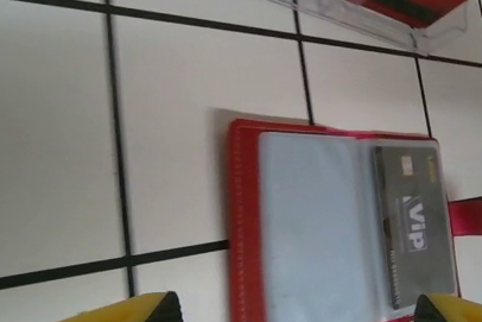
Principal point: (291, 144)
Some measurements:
What would the camera-frame (x forward, y left, z up) coordinates of the black VIP card be, in cm, if you shifted the origin to the gripper's fingertips?
(16.7, -6.6, -1.2)
